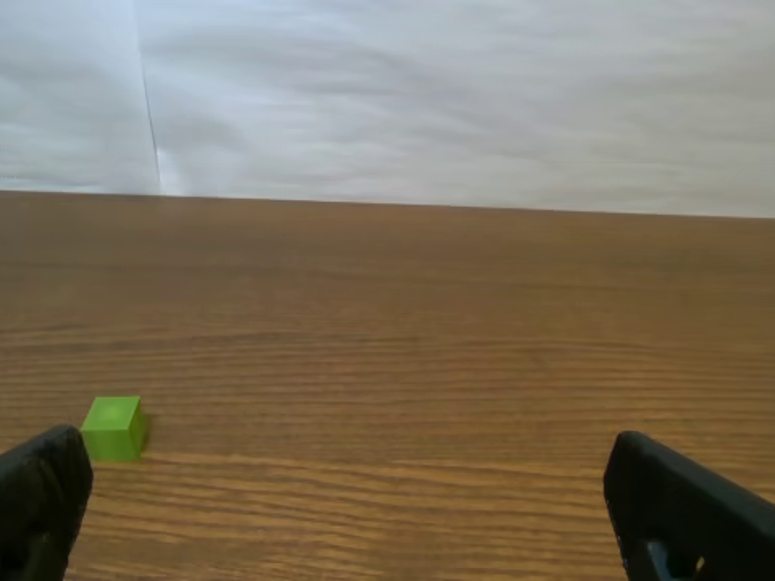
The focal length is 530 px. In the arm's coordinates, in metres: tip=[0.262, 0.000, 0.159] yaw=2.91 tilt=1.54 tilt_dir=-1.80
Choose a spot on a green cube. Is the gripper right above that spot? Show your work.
Green cube: at (115, 428)
Going straight down, the gripper lands: below the image
Offset right in the image ≈ -0.129 m
Offset up in the image ≈ 0.145 m
Image right, in the arm's axes = (cos(yaw), sin(yaw)) = (cos(2.91), sin(2.91)) = (-0.973, 0.230)
Image up, in the arm's axes = (-sin(yaw), cos(yaw)) = (-0.230, -0.973)
Move = offset right × image right + offset up × image up = -0.129 × (-0.973, 0.230) + 0.145 × (-0.230, -0.973) = (0.092, -0.171) m
Target = tip + move = (0.262, 0.000) + (0.092, -0.171) = (0.354, -0.171) m
Distance to move = √(0.092² + (-0.171)²) = 0.194 m
Lined up (within 0.02 m)? 0.194 ≥ 0.02, so no
